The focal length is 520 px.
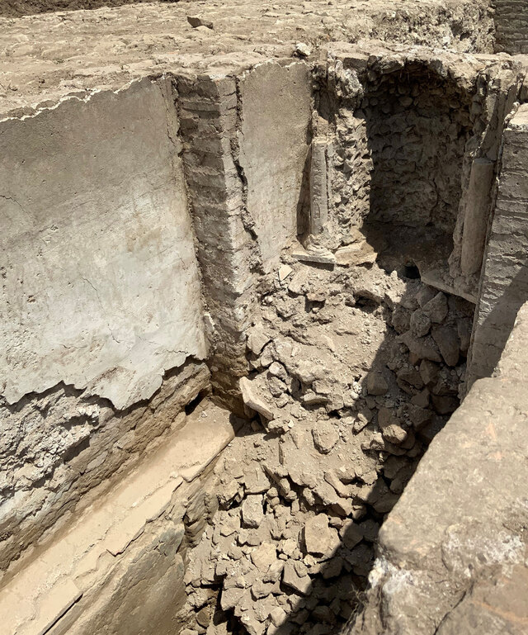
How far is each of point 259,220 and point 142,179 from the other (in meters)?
1.03

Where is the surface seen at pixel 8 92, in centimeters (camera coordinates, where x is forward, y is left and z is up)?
(306, 149, 131)

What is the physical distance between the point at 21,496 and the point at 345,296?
2911 mm

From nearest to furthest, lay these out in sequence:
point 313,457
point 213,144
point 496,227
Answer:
point 496,227
point 213,144
point 313,457

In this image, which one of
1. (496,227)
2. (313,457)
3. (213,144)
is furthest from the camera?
(313,457)

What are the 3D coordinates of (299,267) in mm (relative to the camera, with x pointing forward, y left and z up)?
(4609, -308, 442)

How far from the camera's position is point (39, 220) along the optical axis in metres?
2.99

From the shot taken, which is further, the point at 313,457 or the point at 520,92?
the point at 313,457

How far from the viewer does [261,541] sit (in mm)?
4242

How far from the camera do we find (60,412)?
3494 mm

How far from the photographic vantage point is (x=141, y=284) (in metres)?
3.80

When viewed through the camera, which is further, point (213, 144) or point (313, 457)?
point (313, 457)

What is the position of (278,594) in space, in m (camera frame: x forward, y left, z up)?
(4.00, -0.11, -2.11)

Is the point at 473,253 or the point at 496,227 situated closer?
the point at 496,227

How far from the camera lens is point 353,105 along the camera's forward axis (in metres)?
4.06

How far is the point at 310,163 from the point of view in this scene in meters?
4.27

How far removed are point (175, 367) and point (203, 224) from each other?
1.22 m

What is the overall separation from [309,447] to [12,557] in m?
2.27

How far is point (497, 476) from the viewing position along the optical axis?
1.81 m

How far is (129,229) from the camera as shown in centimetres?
358

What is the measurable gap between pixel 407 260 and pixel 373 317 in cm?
57

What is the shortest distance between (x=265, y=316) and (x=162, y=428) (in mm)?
1291

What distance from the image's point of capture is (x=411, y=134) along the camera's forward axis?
4371 millimetres
